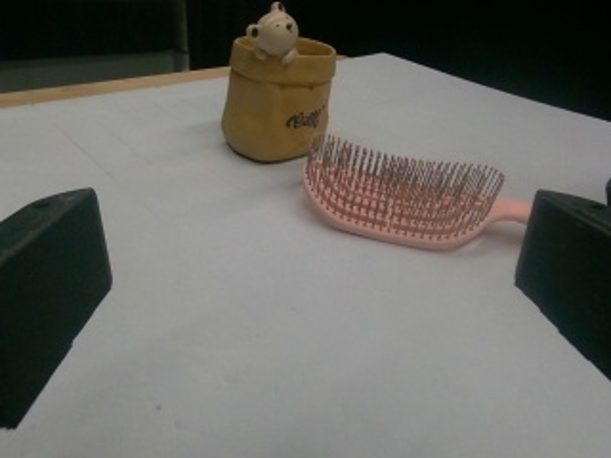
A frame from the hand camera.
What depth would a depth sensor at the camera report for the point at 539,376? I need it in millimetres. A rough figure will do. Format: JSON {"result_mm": 179}
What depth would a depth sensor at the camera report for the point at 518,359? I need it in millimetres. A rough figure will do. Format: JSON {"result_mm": 186}
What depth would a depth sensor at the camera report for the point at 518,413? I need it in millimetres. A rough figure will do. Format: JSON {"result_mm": 163}
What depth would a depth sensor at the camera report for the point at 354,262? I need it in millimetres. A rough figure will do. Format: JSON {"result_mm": 229}
